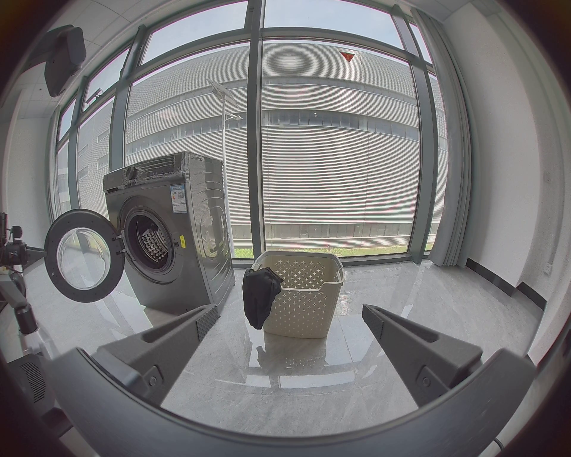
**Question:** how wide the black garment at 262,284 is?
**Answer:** 12.5 cm.

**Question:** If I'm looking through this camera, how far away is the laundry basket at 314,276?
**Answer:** 78.7 cm.

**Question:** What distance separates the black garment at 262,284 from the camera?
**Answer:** 54.2 cm.

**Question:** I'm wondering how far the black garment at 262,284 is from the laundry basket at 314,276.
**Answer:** 34.2 cm.

